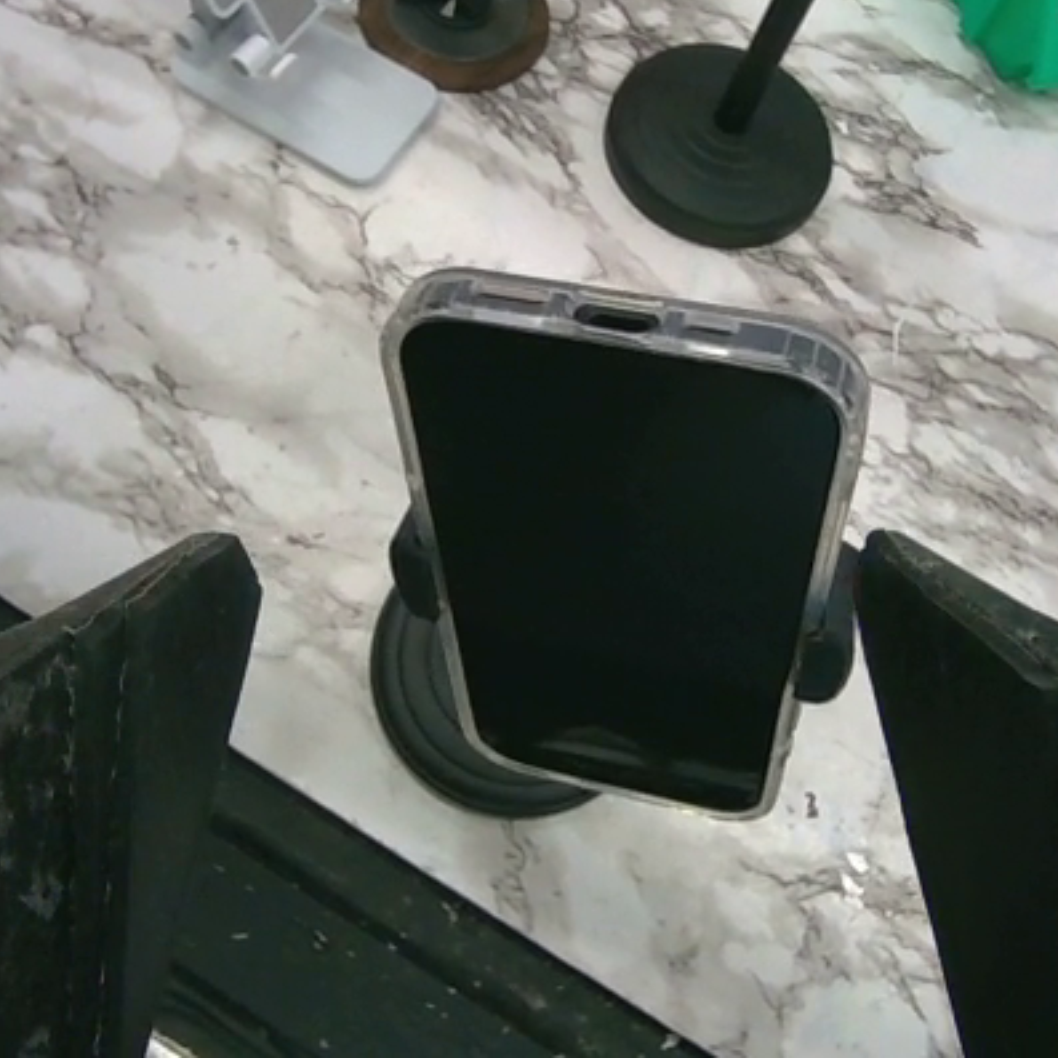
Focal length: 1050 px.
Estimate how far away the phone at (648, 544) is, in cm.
18.2
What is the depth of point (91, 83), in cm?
46.9
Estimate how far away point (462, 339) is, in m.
0.16
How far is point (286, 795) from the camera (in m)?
0.37
